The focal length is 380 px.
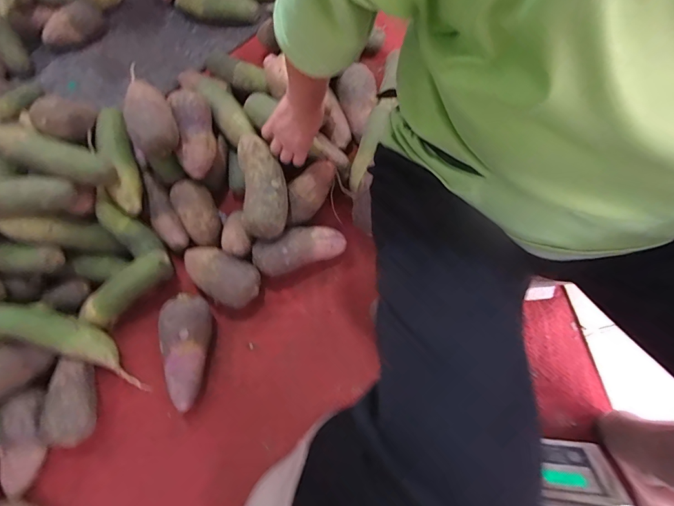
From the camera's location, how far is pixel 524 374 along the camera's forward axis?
0.955 feet

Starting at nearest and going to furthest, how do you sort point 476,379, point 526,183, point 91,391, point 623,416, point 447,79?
point 447,79
point 526,183
point 476,379
point 623,416
point 91,391

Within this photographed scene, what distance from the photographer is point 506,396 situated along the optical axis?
29.1cm

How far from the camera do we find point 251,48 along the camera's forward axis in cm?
92.7

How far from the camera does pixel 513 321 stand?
324mm

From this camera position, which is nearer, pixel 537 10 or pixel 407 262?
pixel 537 10

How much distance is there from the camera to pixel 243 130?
2.290 ft

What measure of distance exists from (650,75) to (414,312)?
0.246m

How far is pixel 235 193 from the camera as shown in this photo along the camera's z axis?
29.58 inches

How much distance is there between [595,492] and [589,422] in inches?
4.69

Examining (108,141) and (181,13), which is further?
(181,13)

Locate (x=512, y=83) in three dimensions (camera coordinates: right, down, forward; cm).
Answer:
(9.6, -9.2, 20.6)

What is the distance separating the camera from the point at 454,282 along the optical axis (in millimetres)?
359

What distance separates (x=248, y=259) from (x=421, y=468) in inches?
18.68

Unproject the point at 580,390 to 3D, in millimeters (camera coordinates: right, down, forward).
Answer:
(410, 231, 631)

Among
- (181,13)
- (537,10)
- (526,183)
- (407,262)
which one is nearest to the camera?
(537,10)

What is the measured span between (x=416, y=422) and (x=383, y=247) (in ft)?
0.544

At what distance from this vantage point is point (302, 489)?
420mm

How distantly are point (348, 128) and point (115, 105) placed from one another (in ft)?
1.828

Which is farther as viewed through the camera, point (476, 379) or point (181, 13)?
point (181, 13)

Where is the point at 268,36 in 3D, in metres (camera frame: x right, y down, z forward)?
(-0.146, -0.467, 0.826)

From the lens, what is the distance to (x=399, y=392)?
0.339 m

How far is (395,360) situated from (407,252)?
0.349ft
